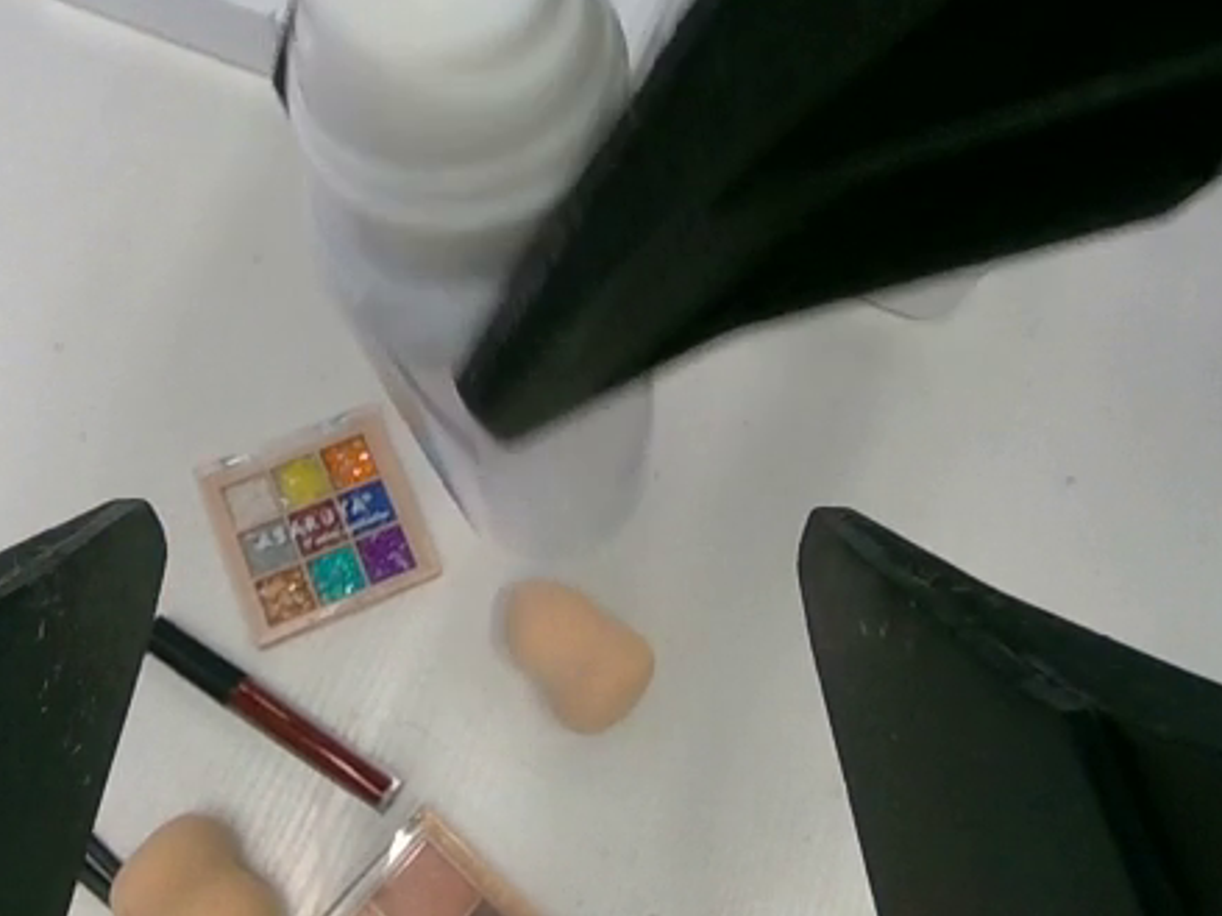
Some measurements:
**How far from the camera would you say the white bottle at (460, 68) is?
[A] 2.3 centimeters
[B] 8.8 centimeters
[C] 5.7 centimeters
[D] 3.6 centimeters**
B

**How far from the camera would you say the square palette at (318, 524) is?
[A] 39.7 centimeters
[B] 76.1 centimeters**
A

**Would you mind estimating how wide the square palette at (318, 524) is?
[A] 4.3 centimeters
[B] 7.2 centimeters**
B

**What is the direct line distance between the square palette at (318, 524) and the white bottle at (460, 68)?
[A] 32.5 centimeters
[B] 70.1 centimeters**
A

